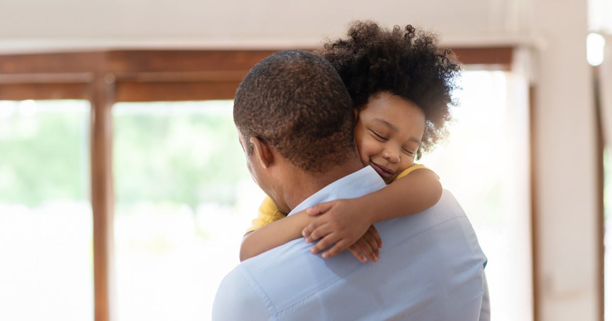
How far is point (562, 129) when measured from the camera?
2.74 m

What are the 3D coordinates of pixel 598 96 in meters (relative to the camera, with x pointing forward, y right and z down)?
(2.76, 1.51, -0.33)

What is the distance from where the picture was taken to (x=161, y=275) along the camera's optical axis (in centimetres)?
288

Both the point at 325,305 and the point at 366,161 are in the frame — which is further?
the point at 366,161

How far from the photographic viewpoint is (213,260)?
113 inches

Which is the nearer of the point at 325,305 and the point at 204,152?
the point at 325,305

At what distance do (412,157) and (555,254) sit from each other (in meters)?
1.98

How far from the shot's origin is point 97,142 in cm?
278

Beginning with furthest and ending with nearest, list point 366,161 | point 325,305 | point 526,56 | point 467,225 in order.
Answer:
point 526,56 > point 366,161 > point 467,225 > point 325,305

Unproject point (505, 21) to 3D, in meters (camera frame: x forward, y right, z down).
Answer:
(2.76, 1.03, -0.72)

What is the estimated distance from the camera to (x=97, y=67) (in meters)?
2.74

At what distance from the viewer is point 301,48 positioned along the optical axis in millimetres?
2639

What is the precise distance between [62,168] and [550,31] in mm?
2659

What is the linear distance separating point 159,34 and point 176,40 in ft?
0.37

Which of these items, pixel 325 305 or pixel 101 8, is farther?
pixel 101 8

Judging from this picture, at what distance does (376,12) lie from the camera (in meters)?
2.71

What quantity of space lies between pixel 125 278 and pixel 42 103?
103cm

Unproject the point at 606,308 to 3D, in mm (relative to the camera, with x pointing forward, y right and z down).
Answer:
(2855, 1605, 788)

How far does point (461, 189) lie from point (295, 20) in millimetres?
1247

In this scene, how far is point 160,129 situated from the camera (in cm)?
285

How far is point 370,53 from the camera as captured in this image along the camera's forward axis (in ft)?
3.72

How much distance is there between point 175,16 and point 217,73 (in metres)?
0.36

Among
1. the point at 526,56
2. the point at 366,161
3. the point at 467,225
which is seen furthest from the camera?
the point at 526,56
